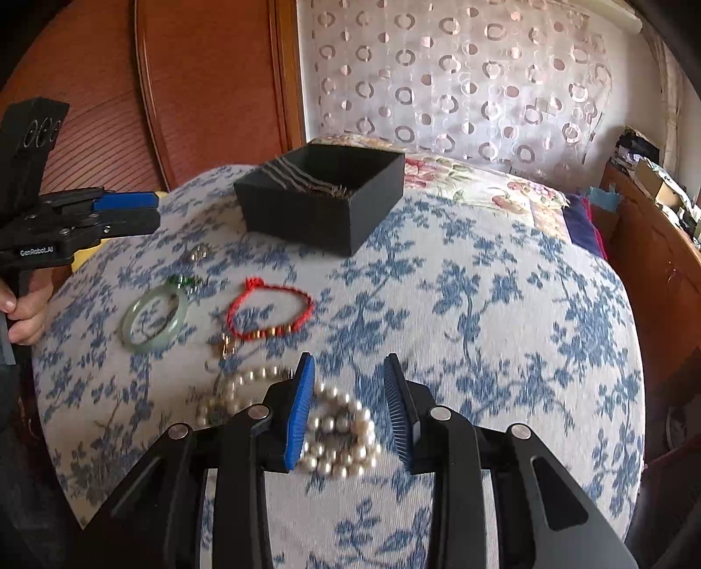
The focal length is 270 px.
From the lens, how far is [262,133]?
1103 mm

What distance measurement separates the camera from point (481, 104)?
4.485 feet

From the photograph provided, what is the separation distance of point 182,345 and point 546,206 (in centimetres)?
127.3

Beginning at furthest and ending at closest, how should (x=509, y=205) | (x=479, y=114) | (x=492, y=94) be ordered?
(x=479, y=114), (x=492, y=94), (x=509, y=205)

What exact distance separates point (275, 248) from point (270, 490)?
0.647 ft

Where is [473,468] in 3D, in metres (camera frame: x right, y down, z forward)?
(0.032, 0.044, 0.053)

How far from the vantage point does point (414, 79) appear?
1441 mm

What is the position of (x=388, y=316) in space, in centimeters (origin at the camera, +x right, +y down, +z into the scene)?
(2.7, 1.4, 18.2)

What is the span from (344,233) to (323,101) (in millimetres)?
2300

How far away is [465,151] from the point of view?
1.674 m

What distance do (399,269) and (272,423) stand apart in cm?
16.5

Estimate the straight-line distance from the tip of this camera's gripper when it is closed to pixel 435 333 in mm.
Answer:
70

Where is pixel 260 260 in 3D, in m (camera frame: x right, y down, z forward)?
(-0.080, -0.031, 0.231)

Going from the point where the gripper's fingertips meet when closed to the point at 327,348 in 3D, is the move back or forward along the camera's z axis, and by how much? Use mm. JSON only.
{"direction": "forward", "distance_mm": 39}

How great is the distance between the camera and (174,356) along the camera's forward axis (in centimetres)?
16.5

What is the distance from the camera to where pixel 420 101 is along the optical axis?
155.3 cm

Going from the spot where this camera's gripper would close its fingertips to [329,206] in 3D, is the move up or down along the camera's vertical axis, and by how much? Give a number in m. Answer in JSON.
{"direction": "up", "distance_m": 0.103}

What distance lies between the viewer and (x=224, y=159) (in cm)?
96.8

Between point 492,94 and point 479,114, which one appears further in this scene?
point 479,114

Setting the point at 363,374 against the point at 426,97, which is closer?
the point at 363,374

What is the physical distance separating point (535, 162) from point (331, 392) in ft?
6.988

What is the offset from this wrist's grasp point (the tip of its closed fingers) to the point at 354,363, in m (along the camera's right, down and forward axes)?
(0.002, 0.005, 0.030)

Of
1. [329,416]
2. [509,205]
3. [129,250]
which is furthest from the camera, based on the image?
[509,205]

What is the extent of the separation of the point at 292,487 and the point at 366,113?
2296 millimetres

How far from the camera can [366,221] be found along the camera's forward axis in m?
0.223

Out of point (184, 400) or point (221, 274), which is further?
point (221, 274)

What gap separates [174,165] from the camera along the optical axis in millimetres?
759
